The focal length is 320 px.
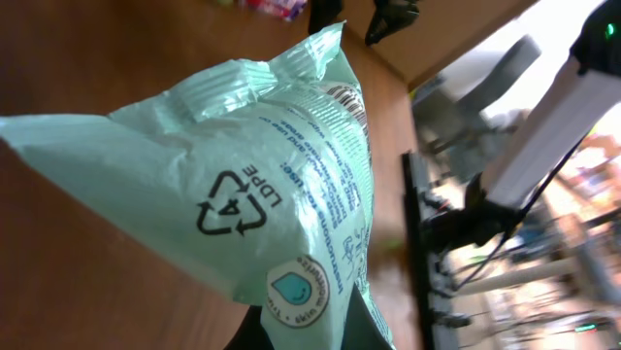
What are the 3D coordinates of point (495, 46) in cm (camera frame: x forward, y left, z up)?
(207.7, -122.4, 86.1)

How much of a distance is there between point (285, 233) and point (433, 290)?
494 millimetres

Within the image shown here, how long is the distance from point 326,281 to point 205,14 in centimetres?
50.2

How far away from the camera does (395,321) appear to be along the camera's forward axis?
44.0 cm

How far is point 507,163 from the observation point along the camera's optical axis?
16.71 inches

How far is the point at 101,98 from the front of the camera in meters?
0.308

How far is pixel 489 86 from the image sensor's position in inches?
83.73

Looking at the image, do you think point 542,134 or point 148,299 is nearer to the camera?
point 148,299

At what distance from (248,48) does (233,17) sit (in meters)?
0.060

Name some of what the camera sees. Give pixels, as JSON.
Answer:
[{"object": "pouch", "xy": [243, 194]}]

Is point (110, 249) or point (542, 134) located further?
point (542, 134)

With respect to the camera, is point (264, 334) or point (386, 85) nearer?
point (264, 334)

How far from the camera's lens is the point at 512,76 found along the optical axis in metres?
2.081

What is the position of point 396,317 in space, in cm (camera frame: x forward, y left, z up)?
(44.3, -12.0, -20.0)

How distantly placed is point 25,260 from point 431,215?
0.550 meters

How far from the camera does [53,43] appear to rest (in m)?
0.301

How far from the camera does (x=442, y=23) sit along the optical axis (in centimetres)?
77.8

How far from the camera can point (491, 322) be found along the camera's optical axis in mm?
1995
